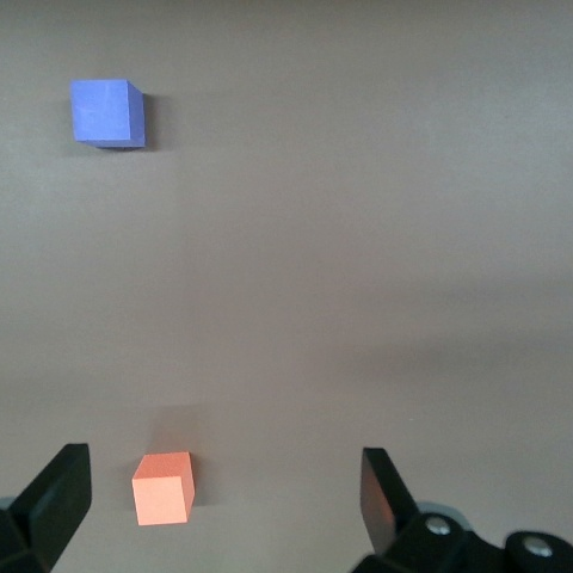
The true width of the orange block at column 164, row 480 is 7.5 cm.
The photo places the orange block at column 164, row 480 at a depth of 55.7 cm.
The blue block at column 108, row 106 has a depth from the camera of 47.7 cm.
